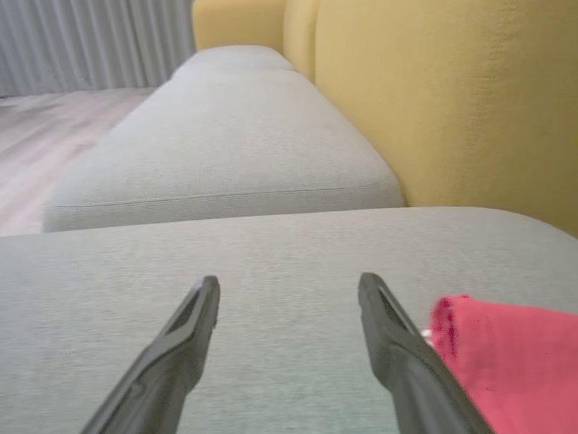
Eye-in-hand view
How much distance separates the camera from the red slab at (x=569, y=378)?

0.14 metres.

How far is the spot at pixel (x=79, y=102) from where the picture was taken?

2.79 metres.

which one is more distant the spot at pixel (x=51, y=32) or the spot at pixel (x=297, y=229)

The spot at pixel (x=51, y=32).

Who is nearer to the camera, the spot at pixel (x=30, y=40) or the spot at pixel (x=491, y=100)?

The spot at pixel (x=491, y=100).

